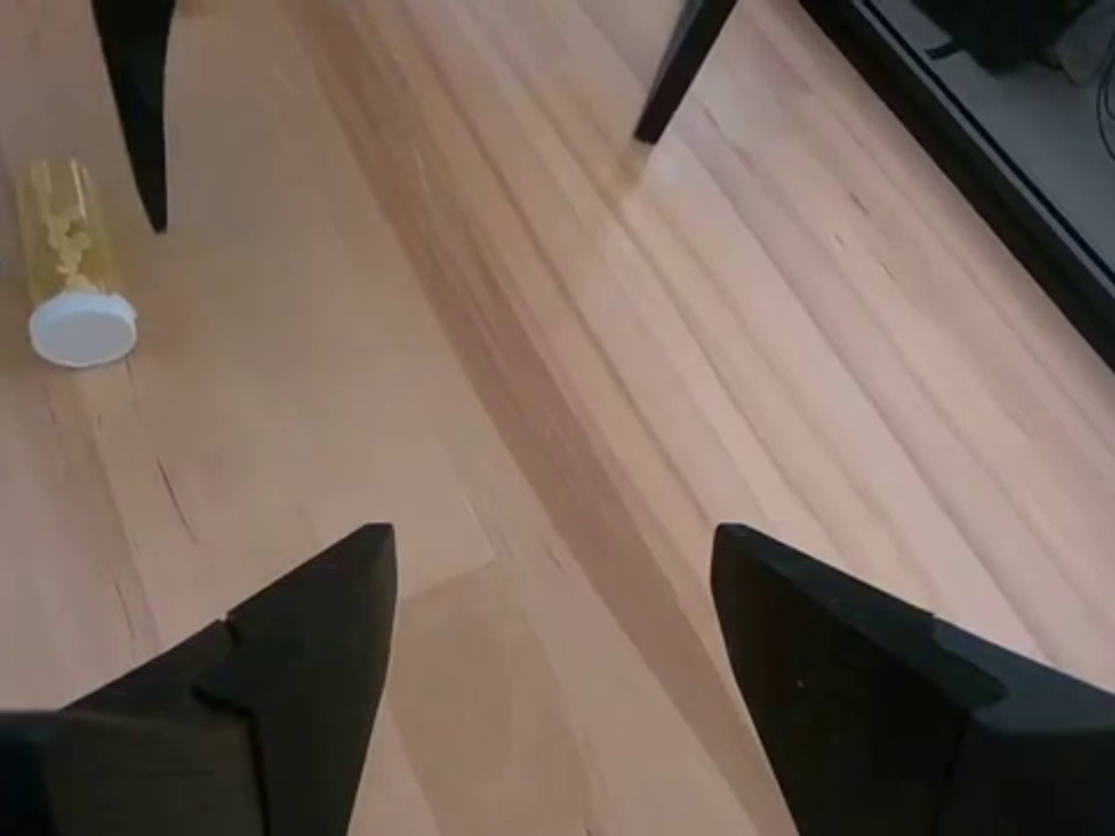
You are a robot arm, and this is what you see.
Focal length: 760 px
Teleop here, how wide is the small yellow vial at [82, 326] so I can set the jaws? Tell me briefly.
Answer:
Somewhere near 2.4 centimetres.
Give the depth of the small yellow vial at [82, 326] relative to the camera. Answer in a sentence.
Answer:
It's about 20.8 centimetres away.
